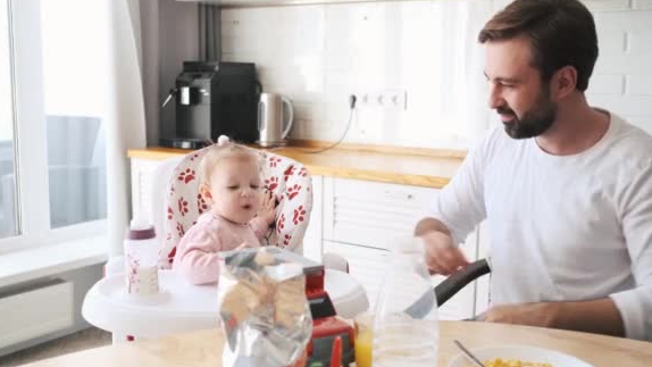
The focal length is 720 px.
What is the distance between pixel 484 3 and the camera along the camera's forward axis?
9.84 feet

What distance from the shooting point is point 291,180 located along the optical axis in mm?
2066

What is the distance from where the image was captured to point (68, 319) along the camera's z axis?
3231mm

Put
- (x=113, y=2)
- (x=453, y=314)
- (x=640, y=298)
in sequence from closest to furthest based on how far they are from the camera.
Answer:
(x=640, y=298)
(x=453, y=314)
(x=113, y=2)

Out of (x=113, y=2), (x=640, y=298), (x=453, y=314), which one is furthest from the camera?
(x=113, y=2)

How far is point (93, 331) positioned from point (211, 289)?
2.06 meters

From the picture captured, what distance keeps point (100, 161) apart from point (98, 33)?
0.64 meters

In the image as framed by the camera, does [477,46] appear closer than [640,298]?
No

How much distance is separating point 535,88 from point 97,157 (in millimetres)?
2553

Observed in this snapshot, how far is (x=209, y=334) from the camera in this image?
4.33ft

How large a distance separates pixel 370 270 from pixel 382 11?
124 cm

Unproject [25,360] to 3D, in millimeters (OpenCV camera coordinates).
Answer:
(-1283, 757, 3042)

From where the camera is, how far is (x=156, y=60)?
3.53 metres

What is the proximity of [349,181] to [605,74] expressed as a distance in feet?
3.55

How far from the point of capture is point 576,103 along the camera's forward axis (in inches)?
66.7

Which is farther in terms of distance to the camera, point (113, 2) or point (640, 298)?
point (113, 2)

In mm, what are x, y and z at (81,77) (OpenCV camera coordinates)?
(-1214, -524, 3540)

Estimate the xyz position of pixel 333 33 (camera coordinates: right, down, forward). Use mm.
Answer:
(36, -725, 3463)

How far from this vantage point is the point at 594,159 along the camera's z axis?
1.63 metres

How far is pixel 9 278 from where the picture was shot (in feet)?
9.71

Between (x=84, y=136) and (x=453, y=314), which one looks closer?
(x=453, y=314)

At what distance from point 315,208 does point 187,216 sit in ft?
3.16

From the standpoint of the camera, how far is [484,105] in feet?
9.99
